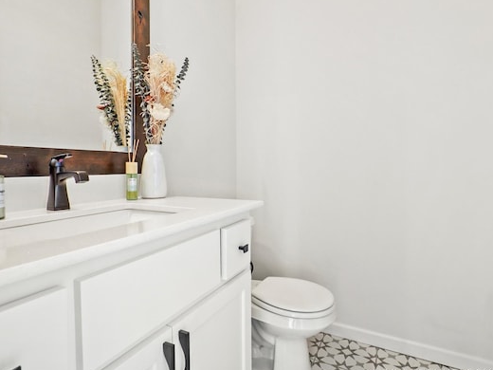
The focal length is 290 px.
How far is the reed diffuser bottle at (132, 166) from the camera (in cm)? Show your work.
Opposite edges: (135, 140), (134, 200)
Actual size ≈ 23.5 cm
Apparent size = √((135 − 134)² + (200 − 140)²) = 60 px
Depth = focal length × actual size ÷ apparent size = 290 × 23.5 ÷ 60 = 113.6 cm
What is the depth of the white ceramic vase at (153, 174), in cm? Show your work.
Opposite edges: (152, 144), (154, 198)
Actual size ≈ 22.2 cm
Apparent size = √((154 − 152)² + (198 − 144)²) = 54 px
Depth = focal length × actual size ÷ apparent size = 290 × 22.2 ÷ 54 = 119.2 cm
